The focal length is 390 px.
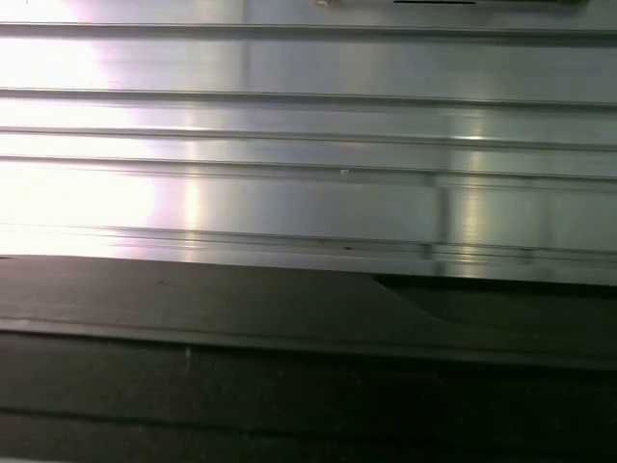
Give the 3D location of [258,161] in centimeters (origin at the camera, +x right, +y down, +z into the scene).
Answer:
(-2.9, -4.3, 22.3)

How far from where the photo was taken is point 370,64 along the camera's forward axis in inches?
8.49

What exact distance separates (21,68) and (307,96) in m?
0.173

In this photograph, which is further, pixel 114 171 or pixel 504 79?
pixel 114 171

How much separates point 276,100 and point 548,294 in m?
0.187

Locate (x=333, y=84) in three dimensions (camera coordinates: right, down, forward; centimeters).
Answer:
(1.4, -8.6, 21.7)

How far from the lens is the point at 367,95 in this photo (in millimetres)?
216

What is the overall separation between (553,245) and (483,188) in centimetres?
5.2

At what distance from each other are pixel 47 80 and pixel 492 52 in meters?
0.259

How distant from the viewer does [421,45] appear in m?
0.214

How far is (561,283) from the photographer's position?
216mm

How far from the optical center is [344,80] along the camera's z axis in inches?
8.53

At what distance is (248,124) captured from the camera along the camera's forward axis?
22.2cm

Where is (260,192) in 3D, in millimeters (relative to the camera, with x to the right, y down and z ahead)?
(-28, -25, 227)

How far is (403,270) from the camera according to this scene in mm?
222

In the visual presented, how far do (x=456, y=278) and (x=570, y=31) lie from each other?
0.490ft

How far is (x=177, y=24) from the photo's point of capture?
221 millimetres

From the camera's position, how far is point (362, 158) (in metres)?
0.219

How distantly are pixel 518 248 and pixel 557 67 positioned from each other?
0.336ft
